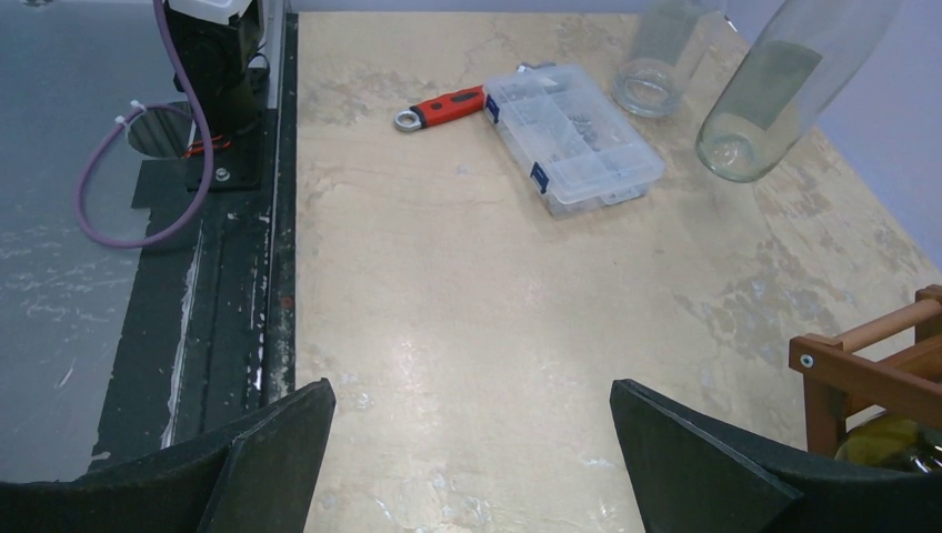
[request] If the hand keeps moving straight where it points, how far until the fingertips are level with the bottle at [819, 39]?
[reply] Looking down the gripper's axis, the fingertips are behind the bottle at [819, 39] by 30.8 cm.
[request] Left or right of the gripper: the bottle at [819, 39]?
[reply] With respect to the fingers, the bottle at [819, 39] is located on the right.
